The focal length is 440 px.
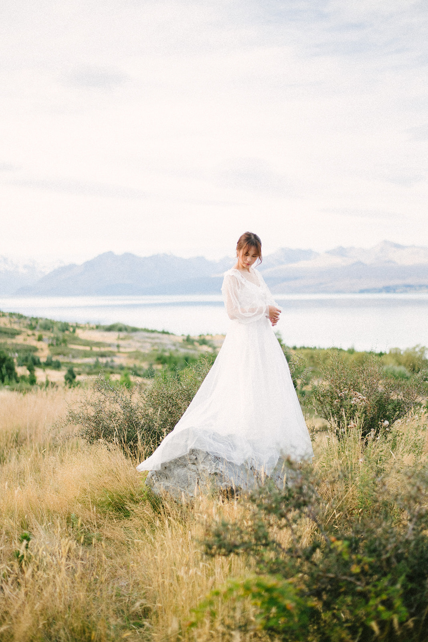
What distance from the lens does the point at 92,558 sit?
11.4ft

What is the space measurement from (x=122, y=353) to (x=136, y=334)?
6.83m

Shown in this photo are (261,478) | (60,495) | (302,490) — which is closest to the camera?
(302,490)

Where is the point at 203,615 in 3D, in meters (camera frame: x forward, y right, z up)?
(1.90, -0.05, -1.27)

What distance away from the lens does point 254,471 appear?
3934 millimetres

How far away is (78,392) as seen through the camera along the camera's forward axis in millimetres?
9828

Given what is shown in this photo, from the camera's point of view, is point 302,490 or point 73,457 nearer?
point 302,490

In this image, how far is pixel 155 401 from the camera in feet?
20.0

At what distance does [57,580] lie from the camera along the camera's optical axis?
272 centimetres

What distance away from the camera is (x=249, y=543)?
7.18ft

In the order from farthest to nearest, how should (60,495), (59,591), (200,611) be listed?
(60,495) → (59,591) → (200,611)

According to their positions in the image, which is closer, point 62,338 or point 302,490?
point 302,490

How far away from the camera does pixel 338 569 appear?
6.98 ft

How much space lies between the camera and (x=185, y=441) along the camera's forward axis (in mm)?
4062

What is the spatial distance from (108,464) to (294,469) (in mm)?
3138

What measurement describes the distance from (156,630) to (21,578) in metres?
1.13

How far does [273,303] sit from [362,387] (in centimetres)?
234

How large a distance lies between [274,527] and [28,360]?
58.1ft

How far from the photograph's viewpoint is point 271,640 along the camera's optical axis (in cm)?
220

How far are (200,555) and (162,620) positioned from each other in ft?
1.35

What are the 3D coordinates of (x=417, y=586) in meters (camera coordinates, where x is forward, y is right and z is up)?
(2.17, 1.01, -1.31)

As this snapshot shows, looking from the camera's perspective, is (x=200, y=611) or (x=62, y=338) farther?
(x=62, y=338)

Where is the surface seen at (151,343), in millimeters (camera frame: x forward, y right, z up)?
(27375, -3913, -1413)
